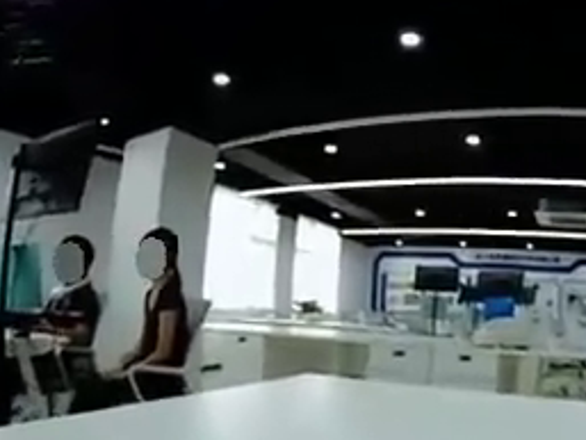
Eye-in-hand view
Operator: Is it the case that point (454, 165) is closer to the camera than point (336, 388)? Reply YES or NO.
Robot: NO
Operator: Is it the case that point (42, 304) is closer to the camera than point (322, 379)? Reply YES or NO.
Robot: NO
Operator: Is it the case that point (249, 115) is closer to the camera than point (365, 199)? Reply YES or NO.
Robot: YES
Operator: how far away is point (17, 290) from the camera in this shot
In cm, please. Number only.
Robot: 162
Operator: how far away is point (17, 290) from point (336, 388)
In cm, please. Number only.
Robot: 134
